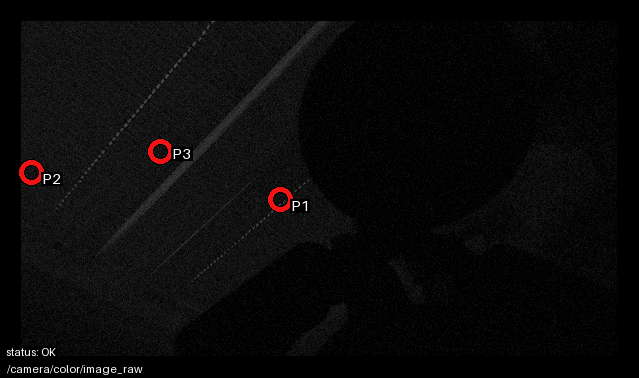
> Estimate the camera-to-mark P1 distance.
100 centimeters
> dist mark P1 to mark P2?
66 centimeters
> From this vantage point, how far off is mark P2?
91 centimeters
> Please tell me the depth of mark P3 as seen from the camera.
94 centimeters
